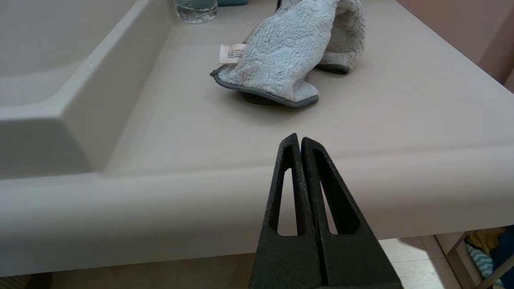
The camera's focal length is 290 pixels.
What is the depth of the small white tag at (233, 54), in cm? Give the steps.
Actual span ~ 2.4 cm
Opposite edges: (219, 54), (243, 54)
Span in the image = 243 - 219 = 24 px
Distance from the camera = focal length * actual span / span in the image = 290 * 2.4 / 24 = 29.0 cm
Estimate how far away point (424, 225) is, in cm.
23.3
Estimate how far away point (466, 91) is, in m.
0.290
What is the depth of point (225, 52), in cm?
27.9
